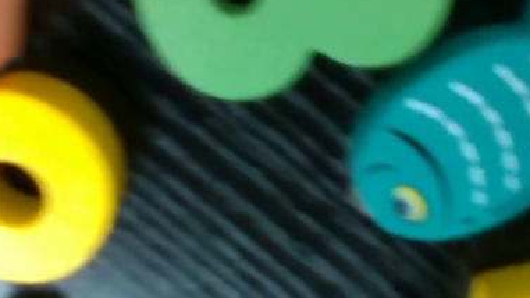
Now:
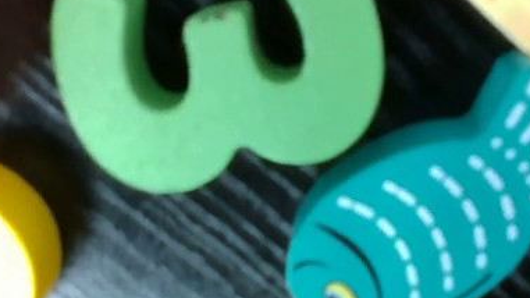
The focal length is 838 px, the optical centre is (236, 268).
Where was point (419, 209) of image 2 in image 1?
[485, 108]
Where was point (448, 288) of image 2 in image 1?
[515, 189]
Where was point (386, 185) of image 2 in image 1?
[452, 86]
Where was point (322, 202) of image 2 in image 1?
[388, 106]
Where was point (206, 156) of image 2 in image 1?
[279, 61]
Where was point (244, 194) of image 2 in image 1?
[304, 107]
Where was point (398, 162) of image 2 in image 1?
[464, 62]
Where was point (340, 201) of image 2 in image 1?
[407, 103]
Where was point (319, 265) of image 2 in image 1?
[387, 168]
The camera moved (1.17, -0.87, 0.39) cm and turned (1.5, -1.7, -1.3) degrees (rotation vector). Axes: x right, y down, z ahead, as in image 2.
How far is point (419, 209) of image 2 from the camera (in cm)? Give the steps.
Same point in image 1: (485, 108)
Lens distortion: small
Without the rotation = (485, 108) rotated by (-1.5, 1.7, 1.3) degrees = (514, 135)
Parallax in x = 514 - 419 = 95 px
Pixels from centre = 514 - 236 = 278 px
Depth = (focal length · move right - pixels from centre · move ahead) / parallax = (838 · 1.17 - 278 · 0.39) / 95 = (980.46 - 108.42) / 95 = 872.04 / 95 = 9.2 cm
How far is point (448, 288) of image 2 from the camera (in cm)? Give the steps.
Same point in image 1: (515, 189)
Lens distortion: small
Without the rotation = (515, 189) rotated by (-1.5, 1.7, 1.3) degrees = (544, 217)
Parallax in x = 544 - 448 = 96 px
Pixels from centre = 544 - 236 = 308 px
Depth = (focal length · move right - pixels from centre · move ahead) / parallax = (838 · 1.17 - 308 · 0.39) / 96 = (980.46 - 120.12) / 96 = 860.34 / 96 = 9.0 cm
